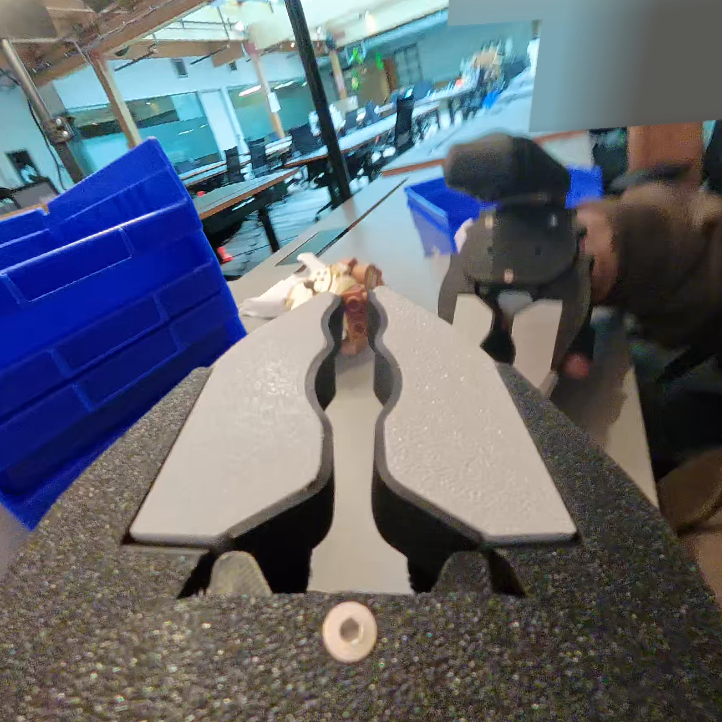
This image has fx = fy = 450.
(1) Can you see whether the point at <680, 172> or the point at <299, 436> is farther from the camera?
Options: the point at <680, 172> | the point at <299, 436>
Solution: the point at <680, 172>
(2) The point at <227, 270>: less than 850 centimeters from camera?
Options: No | Yes
Solution: Yes
(3) How far do you reckon the point at <227, 270> is from the point at <680, 172>?
Options: 178.3 centimeters | 94.7 centimeters | 335.7 centimeters
Solution: 335.7 centimeters
(4) Distance, the point at <506, 493> to the point at <72, 381>?
Options: 287.0 centimeters | 30.3 centimeters | 64.2 centimeters | 135.7 centimeters
Solution: 30.3 centimeters
(5) Does the point at <350, 326> lie farther from the camera than the point at <367, 365>?
Options: Yes | No
Solution: No
(6) The point at <506, 493> vs the point at <72, 381>, which is nearer the lens?
Options: the point at <506, 493> | the point at <72, 381>
Solution: the point at <506, 493>
(7) Length of the straight line joining the point at <350, 326> and the point at <367, 365>?
Options: 8.2 centimeters | 18.0 centimeters | 3.8 centimeters
Solution: 18.0 centimeters
